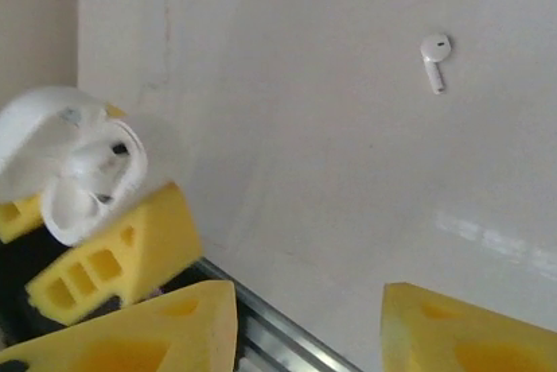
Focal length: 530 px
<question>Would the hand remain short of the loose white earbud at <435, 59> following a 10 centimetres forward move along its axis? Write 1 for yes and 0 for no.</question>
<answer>1</answer>
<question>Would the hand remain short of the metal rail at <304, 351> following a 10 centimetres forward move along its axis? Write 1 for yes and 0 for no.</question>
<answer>1</answer>
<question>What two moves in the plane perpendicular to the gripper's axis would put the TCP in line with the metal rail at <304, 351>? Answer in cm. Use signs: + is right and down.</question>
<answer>-0.1, +27.3</answer>
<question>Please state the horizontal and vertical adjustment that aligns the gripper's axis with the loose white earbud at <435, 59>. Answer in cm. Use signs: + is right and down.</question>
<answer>+7.1, +3.2</answer>
